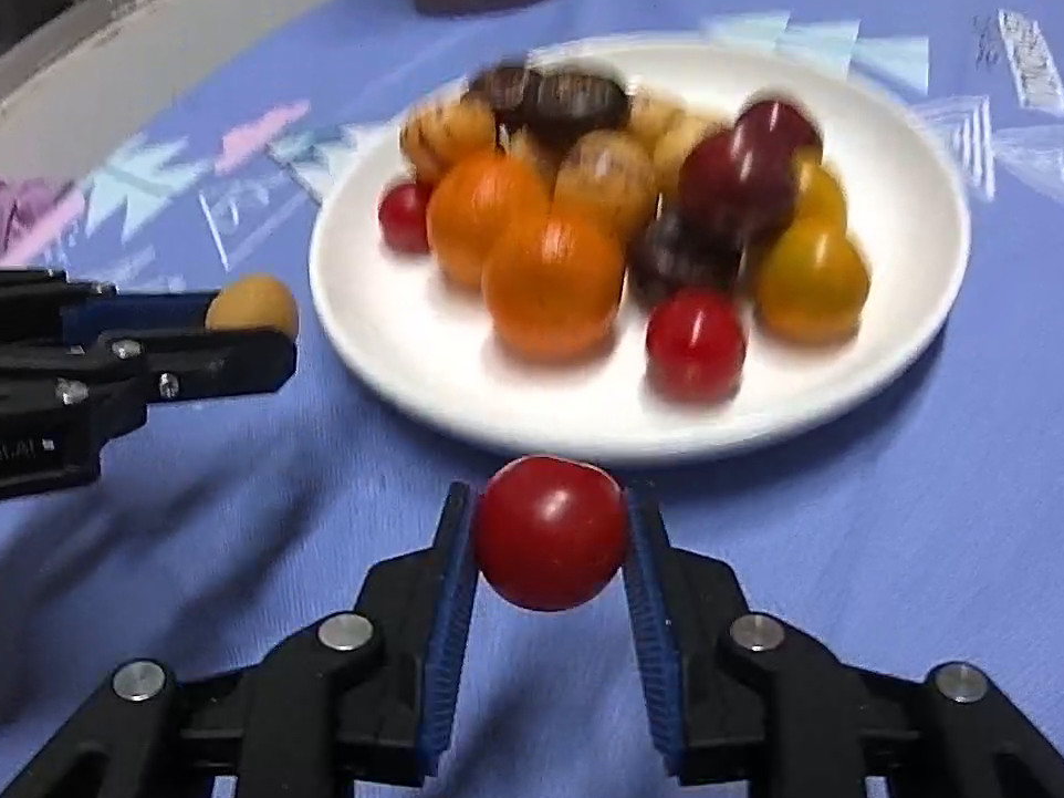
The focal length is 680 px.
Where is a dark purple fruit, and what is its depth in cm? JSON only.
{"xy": [670, 260], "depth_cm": 22.6}
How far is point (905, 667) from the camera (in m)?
0.15
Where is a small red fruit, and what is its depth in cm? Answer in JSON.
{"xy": [554, 525], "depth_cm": 10.9}
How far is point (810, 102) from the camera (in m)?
0.30
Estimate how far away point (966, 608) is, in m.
0.15
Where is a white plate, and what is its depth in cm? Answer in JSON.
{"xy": [419, 340], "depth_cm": 24.9}
